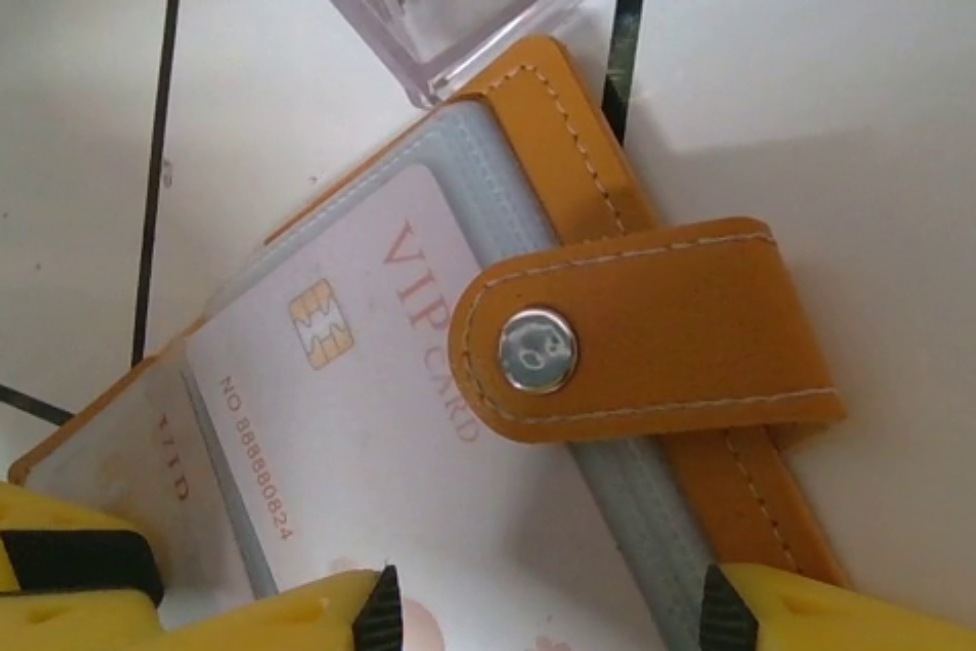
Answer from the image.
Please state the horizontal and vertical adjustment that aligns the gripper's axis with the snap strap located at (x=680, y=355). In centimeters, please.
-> 1.3 cm to the right / 3.0 cm up.
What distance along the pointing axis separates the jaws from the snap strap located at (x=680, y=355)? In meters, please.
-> 0.006 m.
